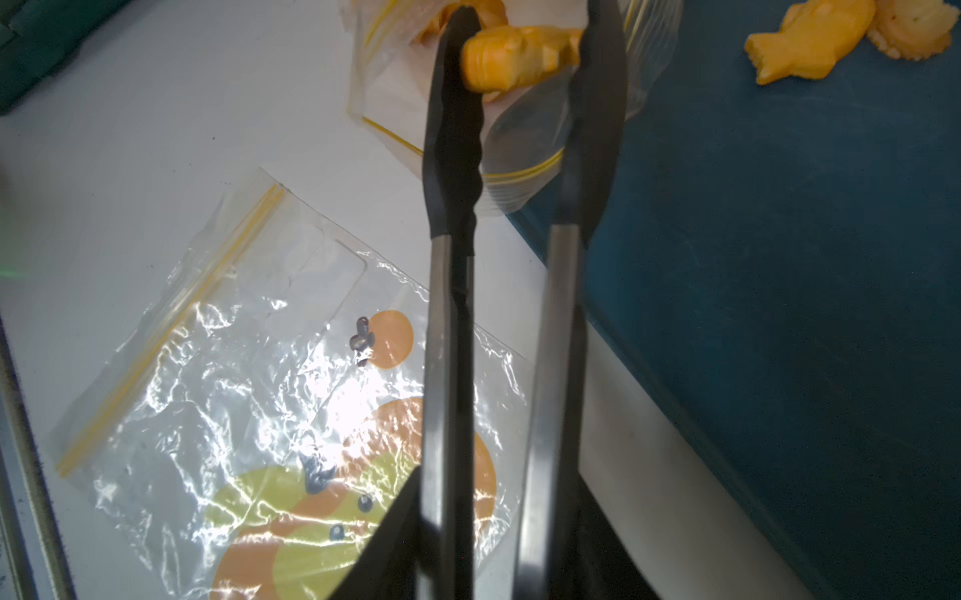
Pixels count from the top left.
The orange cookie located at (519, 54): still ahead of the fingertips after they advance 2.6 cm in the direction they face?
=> Yes.
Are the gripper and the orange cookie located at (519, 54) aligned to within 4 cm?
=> No.
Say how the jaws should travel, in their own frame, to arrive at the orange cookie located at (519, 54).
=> Right by 0.8 cm; up by 10.2 cm; forward by 4.9 cm.
